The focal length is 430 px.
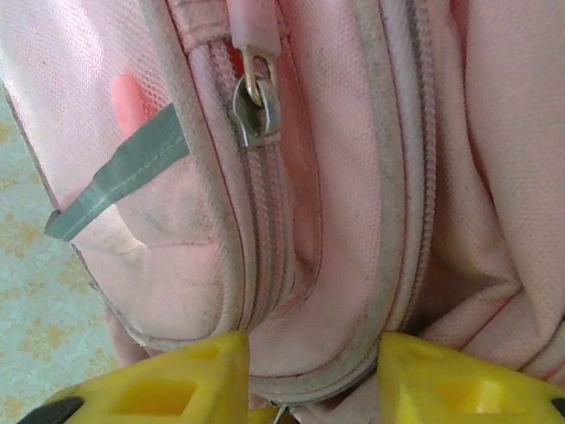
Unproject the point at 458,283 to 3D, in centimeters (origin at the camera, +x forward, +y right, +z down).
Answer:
(8.9, 3.7, 1.5)

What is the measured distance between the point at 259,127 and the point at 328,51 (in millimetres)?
19

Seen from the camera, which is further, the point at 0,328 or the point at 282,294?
the point at 0,328

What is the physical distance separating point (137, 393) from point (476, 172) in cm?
7.0

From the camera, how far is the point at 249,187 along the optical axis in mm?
86

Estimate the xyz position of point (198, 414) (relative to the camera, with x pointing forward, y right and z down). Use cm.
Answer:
(6.6, -1.2, 3.0)

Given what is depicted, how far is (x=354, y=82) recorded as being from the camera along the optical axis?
0.240 ft

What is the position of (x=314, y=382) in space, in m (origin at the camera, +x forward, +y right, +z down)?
(0.113, 0.008, 0.044)

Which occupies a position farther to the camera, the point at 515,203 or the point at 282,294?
the point at 282,294

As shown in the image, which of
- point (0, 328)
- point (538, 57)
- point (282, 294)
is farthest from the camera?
point (0, 328)

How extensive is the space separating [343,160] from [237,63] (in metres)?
0.027

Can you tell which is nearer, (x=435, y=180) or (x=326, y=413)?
(x=435, y=180)

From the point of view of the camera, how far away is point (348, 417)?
0.114m

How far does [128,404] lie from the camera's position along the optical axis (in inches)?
2.79

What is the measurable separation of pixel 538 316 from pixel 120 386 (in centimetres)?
7.3

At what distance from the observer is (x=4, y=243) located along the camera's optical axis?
0.590 m

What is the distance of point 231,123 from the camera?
8.1cm

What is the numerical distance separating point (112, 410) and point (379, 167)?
0.057 metres

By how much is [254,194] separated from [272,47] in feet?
0.093

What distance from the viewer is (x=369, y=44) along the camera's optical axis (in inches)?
2.69

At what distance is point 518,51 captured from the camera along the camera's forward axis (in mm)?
64

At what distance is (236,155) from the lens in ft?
0.270

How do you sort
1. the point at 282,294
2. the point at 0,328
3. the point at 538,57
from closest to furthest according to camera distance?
the point at 538,57, the point at 282,294, the point at 0,328
